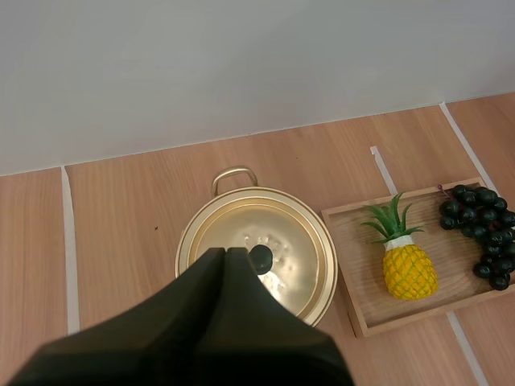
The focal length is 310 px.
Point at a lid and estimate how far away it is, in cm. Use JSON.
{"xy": [247, 217], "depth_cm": 35.2}
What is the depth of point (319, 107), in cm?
46.7
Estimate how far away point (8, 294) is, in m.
0.358
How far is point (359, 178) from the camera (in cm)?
47.3
